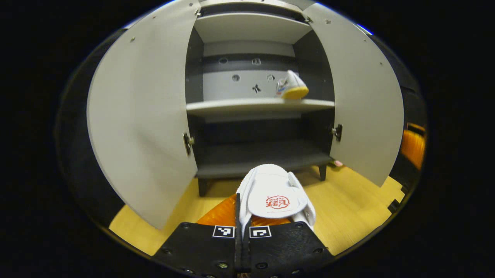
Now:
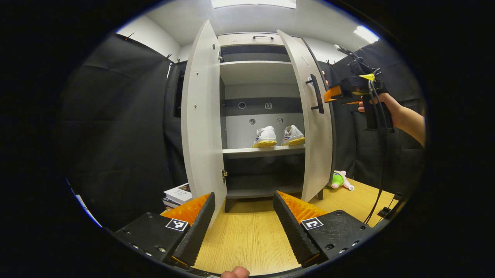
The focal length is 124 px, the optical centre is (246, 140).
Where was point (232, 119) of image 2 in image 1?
[211, 76]
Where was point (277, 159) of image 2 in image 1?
[267, 124]
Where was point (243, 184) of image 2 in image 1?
[223, 156]
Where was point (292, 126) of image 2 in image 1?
[289, 73]
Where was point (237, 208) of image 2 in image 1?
[217, 190]
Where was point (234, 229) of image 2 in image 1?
hidden
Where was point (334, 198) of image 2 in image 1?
[338, 178]
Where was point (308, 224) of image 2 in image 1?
on the gripper
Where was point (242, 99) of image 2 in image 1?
[224, 55]
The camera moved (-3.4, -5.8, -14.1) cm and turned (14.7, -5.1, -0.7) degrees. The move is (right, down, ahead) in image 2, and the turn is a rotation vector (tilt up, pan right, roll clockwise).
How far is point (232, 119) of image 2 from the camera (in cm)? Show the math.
Same point in image 1: (211, 76)
Lens distortion: too large to triangulate
Depth ~ 71.7 cm
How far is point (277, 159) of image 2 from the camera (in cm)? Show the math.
Same point in image 1: (267, 124)
Lens distortion: small
With the camera's turn undone = (267, 124) rotated by (-14.7, 5.1, 0.7) degrees = (279, 156)
Parallax in y = 156 - 159 = -3 px, too small to triangulate
Depth ~ 64.9 cm
